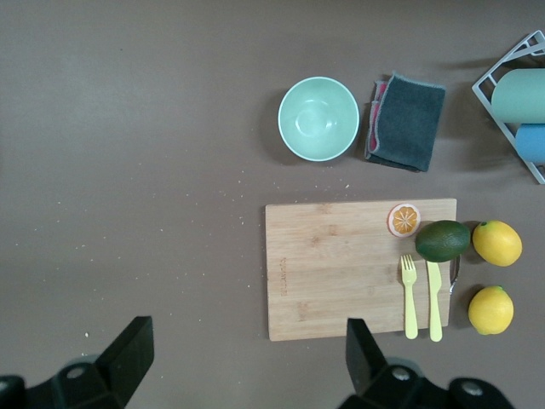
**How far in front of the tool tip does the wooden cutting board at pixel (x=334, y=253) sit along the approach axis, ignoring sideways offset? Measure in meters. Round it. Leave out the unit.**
0.38

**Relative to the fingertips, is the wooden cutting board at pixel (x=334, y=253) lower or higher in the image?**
higher

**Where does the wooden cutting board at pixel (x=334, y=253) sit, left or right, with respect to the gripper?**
right

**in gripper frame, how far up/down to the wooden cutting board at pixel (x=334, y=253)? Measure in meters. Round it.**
down by 0.07

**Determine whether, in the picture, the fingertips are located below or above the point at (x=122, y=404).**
above

